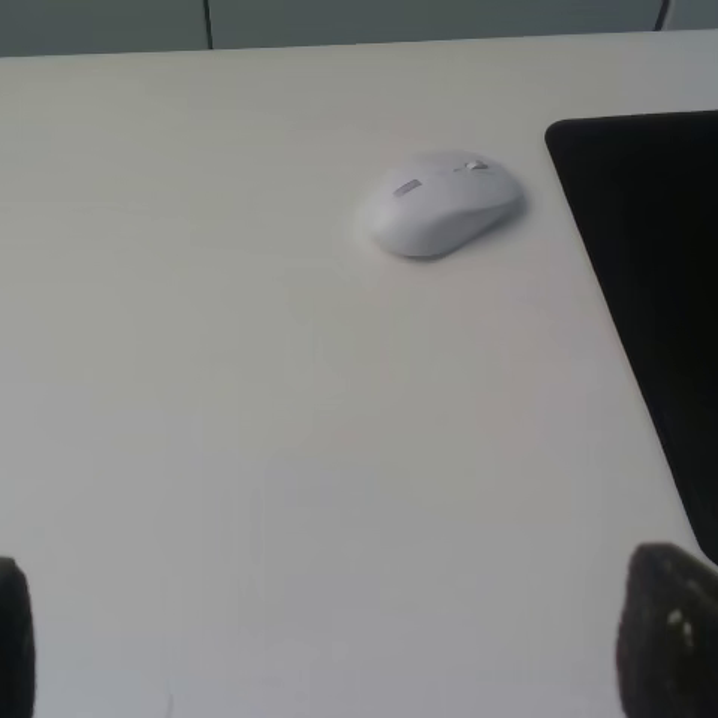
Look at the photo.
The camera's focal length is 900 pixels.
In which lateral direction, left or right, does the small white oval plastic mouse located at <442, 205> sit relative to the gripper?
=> right
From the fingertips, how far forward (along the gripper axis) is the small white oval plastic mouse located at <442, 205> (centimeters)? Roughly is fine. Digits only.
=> 42
